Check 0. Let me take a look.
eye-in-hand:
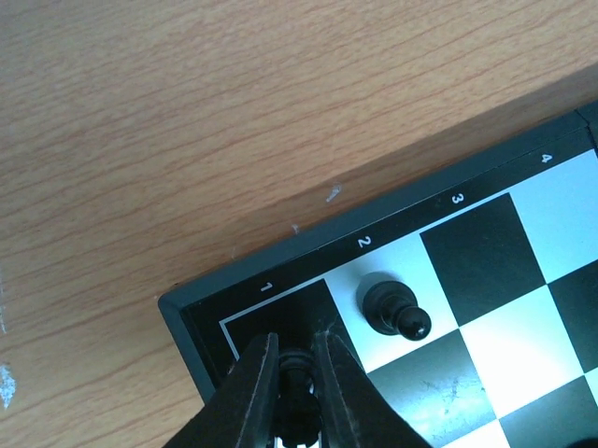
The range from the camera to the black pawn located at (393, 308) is 9.9 cm.
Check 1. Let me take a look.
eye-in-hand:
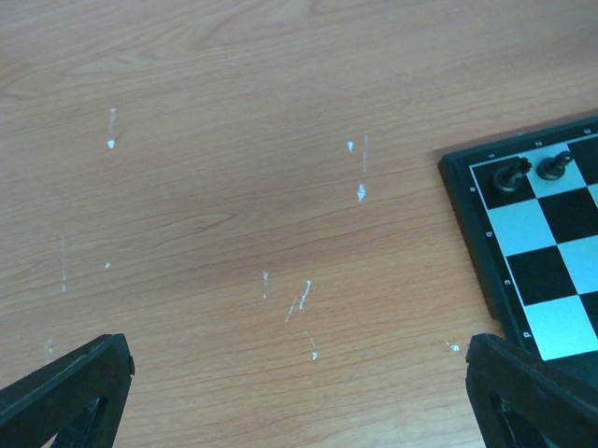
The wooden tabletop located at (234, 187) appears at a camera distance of 28.7 cm.
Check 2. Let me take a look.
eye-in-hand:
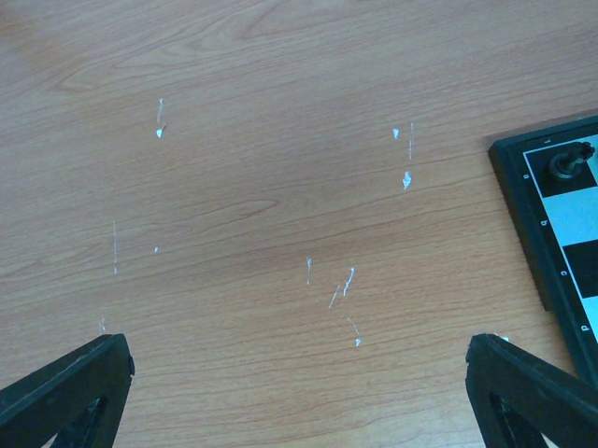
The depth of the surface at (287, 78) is 31.1 cm.
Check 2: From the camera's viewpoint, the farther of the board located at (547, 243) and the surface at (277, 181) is the surface at (277, 181).
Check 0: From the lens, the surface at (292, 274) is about 10.6 cm away.
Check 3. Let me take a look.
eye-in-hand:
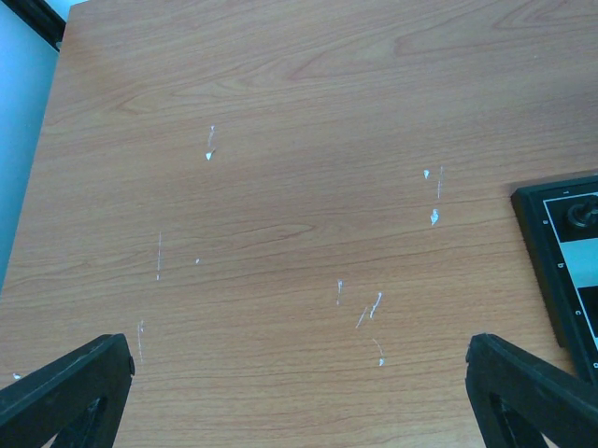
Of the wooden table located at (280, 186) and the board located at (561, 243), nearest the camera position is the board.
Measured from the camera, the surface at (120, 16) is 47.7 cm away.
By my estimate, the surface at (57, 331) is 33.5 cm from the camera.
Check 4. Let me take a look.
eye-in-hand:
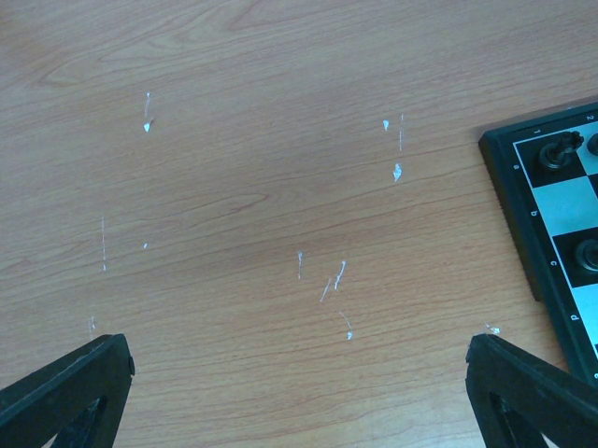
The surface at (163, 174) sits 30.9 cm from the camera.
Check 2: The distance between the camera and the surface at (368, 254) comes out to 26.0 cm.
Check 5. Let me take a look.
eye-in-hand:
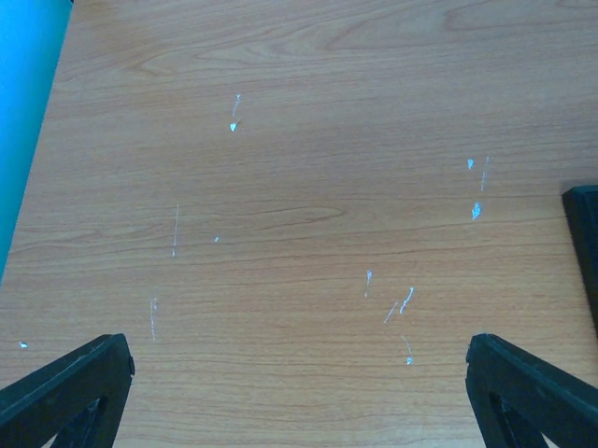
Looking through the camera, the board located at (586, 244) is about 23.7 cm away.
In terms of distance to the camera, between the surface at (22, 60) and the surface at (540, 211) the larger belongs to the surface at (22, 60).
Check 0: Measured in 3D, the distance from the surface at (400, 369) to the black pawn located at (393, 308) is 2.3 cm.
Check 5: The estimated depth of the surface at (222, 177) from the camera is 32.5 cm.
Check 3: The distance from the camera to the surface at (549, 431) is 6.4 cm.
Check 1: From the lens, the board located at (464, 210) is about 24.0 cm away.
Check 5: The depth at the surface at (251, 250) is 29.9 cm.
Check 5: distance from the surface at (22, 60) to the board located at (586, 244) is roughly 59.2 cm
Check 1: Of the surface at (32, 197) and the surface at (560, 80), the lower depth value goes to the surface at (560, 80).
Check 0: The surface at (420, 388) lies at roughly 11.0 cm from the camera.
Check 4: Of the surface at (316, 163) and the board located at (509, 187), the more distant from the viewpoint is the surface at (316, 163).
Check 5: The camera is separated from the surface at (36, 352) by 31.3 cm.
